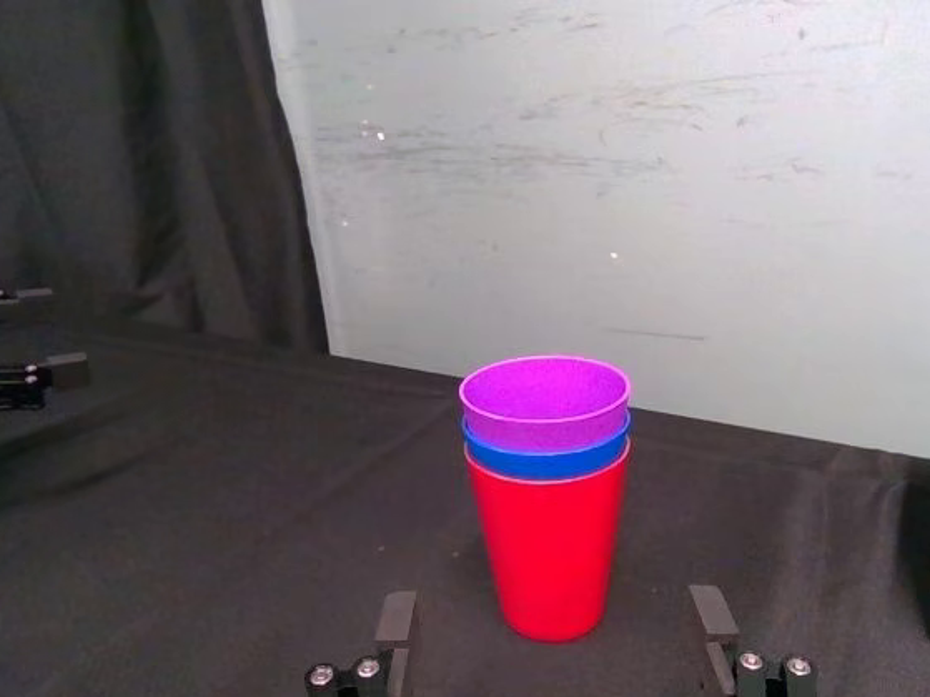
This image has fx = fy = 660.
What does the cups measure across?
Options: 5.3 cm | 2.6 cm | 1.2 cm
5.3 cm
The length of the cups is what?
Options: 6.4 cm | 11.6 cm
11.6 cm
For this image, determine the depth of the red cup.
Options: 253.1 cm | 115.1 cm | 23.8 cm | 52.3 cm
23.8 cm
